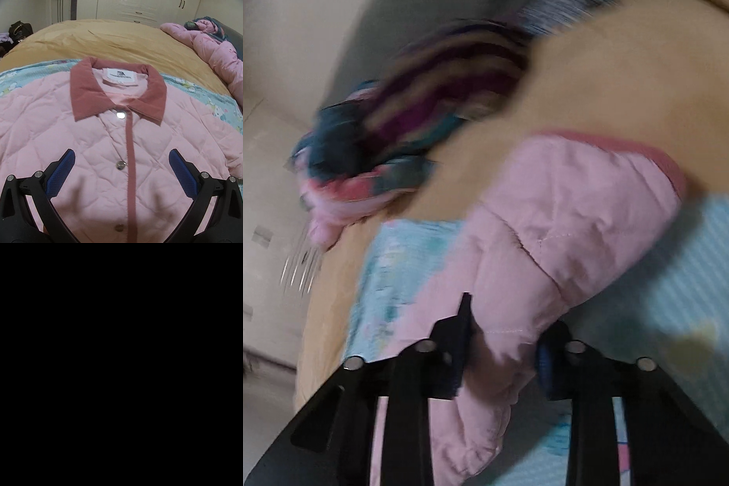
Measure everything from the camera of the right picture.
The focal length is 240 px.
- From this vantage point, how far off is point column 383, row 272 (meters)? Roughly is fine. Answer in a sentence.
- Point column 383, row 272 is at a depth of 0.35 m.
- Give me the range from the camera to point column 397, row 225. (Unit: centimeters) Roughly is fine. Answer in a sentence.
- From where the picture was taken, point column 397, row 225 is about 39 cm away.
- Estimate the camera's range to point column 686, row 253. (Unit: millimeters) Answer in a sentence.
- The range from the camera to point column 686, row 253 is 90 mm.
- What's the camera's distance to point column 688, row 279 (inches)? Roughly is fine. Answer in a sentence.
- From the lens, point column 688, row 279 is about 3 in away.
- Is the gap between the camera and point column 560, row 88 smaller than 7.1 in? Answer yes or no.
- no
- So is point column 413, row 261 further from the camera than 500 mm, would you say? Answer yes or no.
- no
